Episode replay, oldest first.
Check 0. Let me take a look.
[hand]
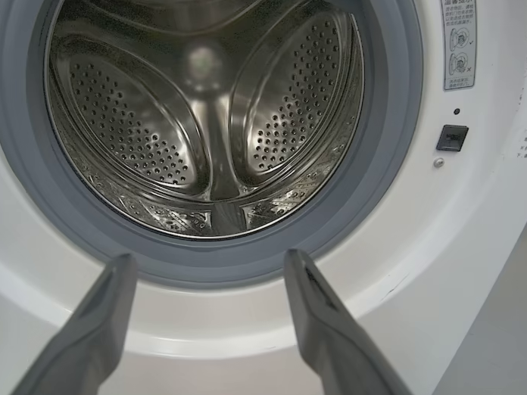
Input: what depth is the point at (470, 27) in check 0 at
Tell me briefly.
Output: The point at (470, 27) in check 0 sits about 10.6 in away.
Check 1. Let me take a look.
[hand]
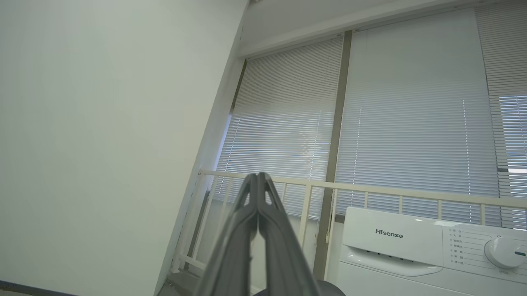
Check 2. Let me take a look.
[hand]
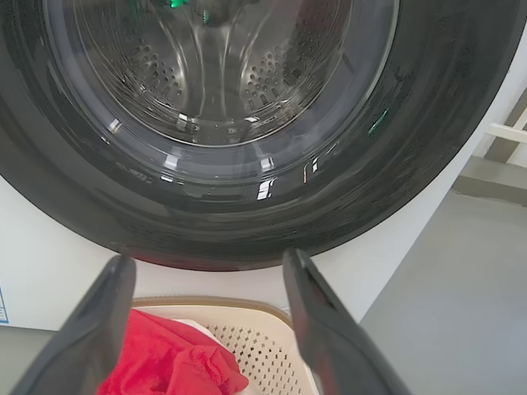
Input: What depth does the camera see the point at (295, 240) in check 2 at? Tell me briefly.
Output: It's roughly 15.2 in from the lens.
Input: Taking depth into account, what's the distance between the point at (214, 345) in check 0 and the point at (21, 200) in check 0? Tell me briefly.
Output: 8.9 in or so.
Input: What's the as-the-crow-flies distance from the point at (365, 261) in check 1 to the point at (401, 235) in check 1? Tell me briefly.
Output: They're about 3.8 in apart.
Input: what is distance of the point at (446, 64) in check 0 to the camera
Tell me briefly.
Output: It's roughly 11.0 in from the lens.
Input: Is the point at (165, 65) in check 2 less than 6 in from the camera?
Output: no
